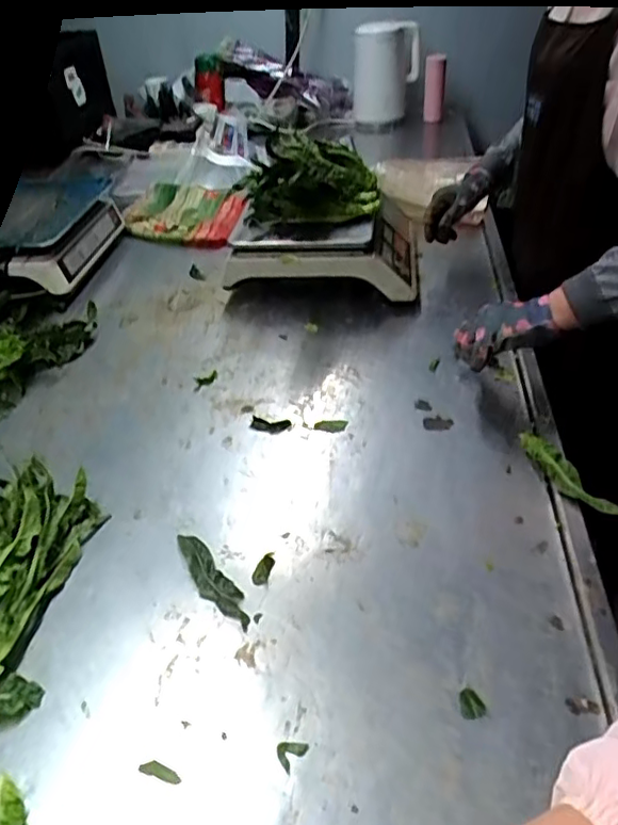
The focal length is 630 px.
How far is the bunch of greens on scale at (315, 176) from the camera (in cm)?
105.7
